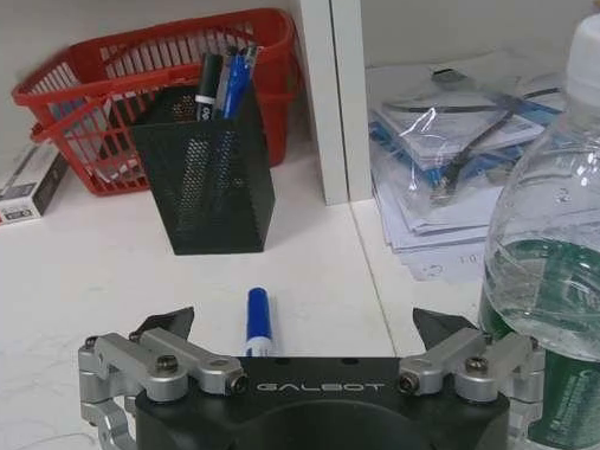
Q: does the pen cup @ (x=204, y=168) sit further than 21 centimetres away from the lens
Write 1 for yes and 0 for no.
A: 1
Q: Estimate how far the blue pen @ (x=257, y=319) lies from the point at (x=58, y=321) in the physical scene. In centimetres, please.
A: 14.9
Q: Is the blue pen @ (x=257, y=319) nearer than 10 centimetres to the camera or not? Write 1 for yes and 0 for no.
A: 0
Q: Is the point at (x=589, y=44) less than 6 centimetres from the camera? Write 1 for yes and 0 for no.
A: 0
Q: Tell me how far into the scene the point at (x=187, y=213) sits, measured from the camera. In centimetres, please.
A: 33.1
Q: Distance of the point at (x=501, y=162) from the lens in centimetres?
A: 35.6
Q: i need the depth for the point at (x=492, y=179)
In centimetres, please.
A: 35.3
